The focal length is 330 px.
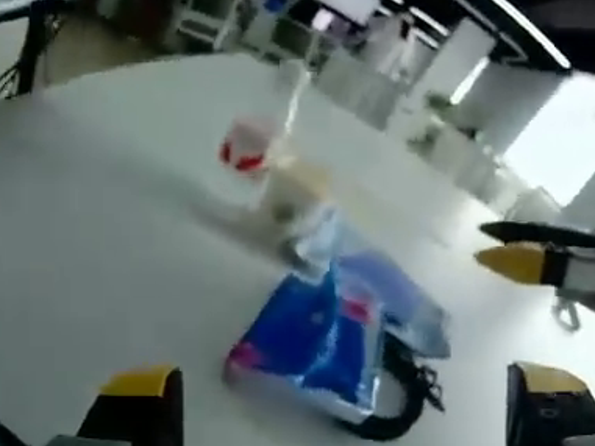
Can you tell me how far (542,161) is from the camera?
3079mm

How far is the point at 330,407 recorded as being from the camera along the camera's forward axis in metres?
0.200

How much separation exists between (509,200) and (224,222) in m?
3.889

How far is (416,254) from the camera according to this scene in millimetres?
519

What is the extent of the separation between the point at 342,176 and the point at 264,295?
1.200 feet

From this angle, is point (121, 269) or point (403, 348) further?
point (403, 348)

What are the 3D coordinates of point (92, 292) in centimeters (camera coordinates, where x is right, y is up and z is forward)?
(-15.5, -5.0, 21.0)

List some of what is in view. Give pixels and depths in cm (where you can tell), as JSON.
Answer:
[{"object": "white table", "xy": [39, 237]}, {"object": "blue tissue pack", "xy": [308, 339], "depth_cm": 23.9}, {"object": "coiled black cable", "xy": [389, 403]}, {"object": "paper cup", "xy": [292, 194], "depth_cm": 32.3}, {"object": "clear water bottle", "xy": [250, 144]}]

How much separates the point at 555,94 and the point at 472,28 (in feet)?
6.142

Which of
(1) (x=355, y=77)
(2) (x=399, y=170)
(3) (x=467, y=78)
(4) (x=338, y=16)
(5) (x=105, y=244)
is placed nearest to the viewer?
(5) (x=105, y=244)

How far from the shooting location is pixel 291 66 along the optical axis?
0.271 m

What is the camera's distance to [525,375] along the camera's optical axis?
8.3cm

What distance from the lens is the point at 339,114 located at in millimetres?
997

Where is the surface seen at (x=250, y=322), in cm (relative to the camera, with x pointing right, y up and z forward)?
(-4.0, -8.2, 26.8)

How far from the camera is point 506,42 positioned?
4.022 metres

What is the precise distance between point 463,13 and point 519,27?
1098 mm

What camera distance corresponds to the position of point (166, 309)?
0.235 m

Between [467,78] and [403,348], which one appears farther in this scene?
[467,78]
